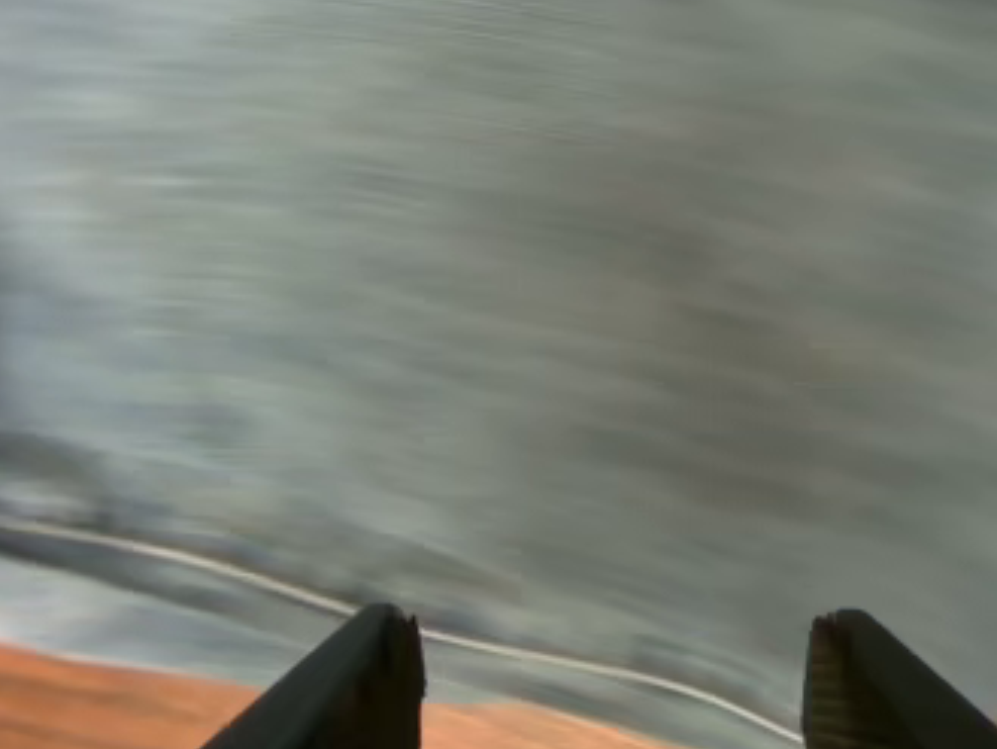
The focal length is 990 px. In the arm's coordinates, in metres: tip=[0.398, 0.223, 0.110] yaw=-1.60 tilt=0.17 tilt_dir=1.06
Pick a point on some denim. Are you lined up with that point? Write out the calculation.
Denim: pixel (468, 186)
Going straight down, the gripper lands at: (696, 278)
Offset right in the picture ~ -0.049 m
Offset up in the picture ~ 0.018 m
Picture right, in the arm's axes = (cos(yaw), sin(yaw)) = (cos(-1.60), sin(-1.60)) = (-0.029, -1.000)
Picture up, in the arm's axes = (-sin(yaw), cos(yaw)) = (1.000, -0.029)
Move = offset right * picture right + offset up * picture up = -0.049 * (-0.029, -1.000) + 0.018 * (1.000, -0.029) = (0.019, 0.048) m
Goal = tip + move = (0.398, 0.223) + (0.019, 0.048) = (0.417, 0.271) m
Length of the move = sqrt(0.019**2 + 0.048**2) = 0.052 m
Lined up (within 0.02 m)? 0.052 >= 0.02, so no
